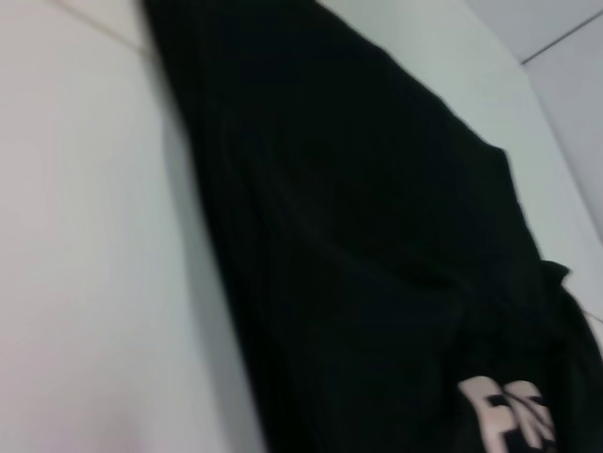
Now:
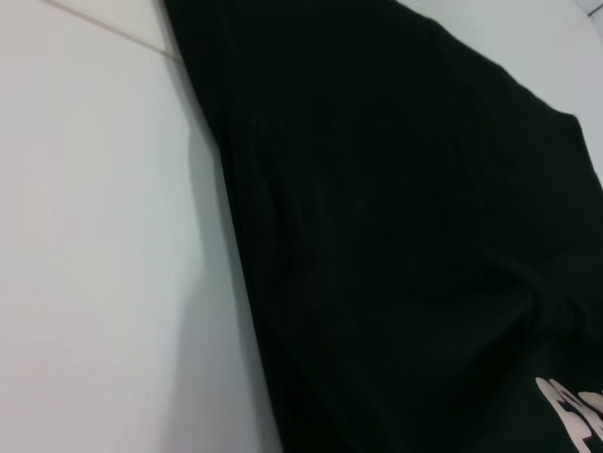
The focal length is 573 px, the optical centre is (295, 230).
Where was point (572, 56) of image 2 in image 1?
[505, 96]
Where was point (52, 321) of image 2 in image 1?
[32, 285]
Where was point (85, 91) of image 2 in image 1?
[68, 77]
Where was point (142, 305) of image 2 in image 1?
[115, 279]
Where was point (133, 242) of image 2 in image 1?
[108, 220]
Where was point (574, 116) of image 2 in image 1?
[502, 150]
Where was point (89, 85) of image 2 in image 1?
[72, 72]
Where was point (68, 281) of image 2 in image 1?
[48, 250]
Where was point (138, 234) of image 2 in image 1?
[113, 214]
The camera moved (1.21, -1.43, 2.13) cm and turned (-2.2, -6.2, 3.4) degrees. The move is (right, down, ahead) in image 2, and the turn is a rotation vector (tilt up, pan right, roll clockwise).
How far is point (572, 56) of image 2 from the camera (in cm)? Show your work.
Same point in image 1: (505, 96)
Lens distortion: small
With the camera's turn undone = (505, 96) rotated by (2.2, 6.2, -3.4) degrees = (572, 51)
Shift in y = 51 − 56 = -5 px, too small to triangulate
Depth by eye ≈ 82.5 cm
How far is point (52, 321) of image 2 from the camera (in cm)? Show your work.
Same point in image 1: (32, 285)
Lens distortion: small
With the camera's turn undone = (32, 285) rotated by (2.2, 6.2, -3.4) degrees = (107, 274)
Shift in x = 107 − 52 = 55 px
Pixels from centre = 107 − 295 = -188 px
Depth = (focal length × move right − pixels from centre × move ahead) / shift = (573 × 1.21 − (-188) × 2.13) / 55 = (693.33 − (-400.44)) / 55 = 1093.77 / 55 = 19.9 cm
